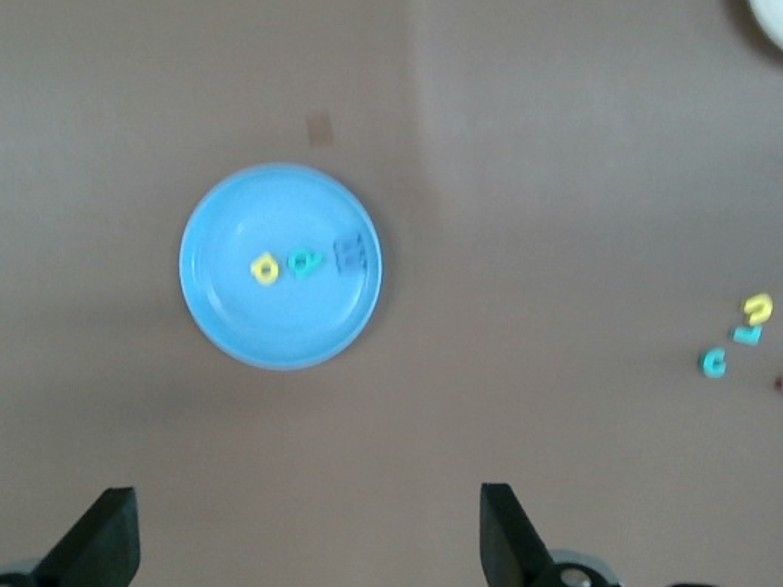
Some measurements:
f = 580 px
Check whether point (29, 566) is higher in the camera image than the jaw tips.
No.
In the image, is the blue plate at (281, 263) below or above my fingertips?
The blue plate at (281, 263) appears above the fingertips in the image.
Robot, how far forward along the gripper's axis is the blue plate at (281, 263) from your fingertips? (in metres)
Roughly 0.424m ahead of the tips.
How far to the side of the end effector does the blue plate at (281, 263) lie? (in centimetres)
5.7cm left, more or less.
